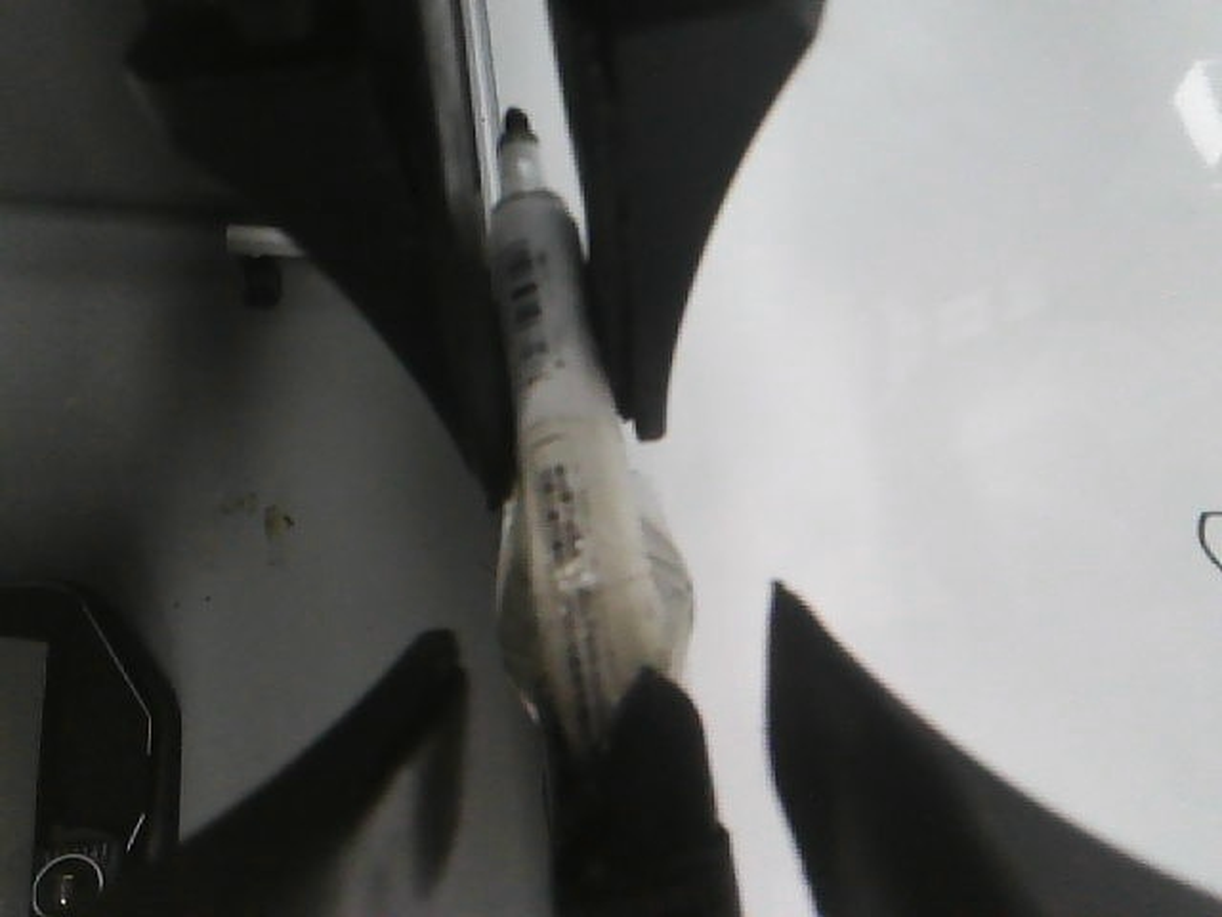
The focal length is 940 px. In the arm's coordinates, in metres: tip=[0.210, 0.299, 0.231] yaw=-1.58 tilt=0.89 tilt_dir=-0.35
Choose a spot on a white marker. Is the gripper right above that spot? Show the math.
White marker: at (596, 583)
Going straight down, the gripper lands at: (629, 694)
Gap right in the image ~ -0.006 m
Gap up in the image ~ 0.013 m
Image right, in the arm's axes = (cos(yaw), sin(yaw)) = (cos(-1.58), sin(-1.58)) = (-0.009, -1.000)
Image up, in the arm's axes = (-sin(yaw), cos(yaw)) = (1.000, -0.009)
Move = gap right * image right + gap up * image up = -0.006 * (-0.009, -1.000) + 0.013 * (1.000, -0.009) = (0.013, 0.006) m
Goal = tip + move = (0.210, 0.299) + (0.013, 0.006) = (0.223, 0.305) m
Distance to move = sqrt(0.013**2 + 0.006**2) = 0.014 m
Lined up (within 0.02 m)? 0.014 < 0.02, so yes
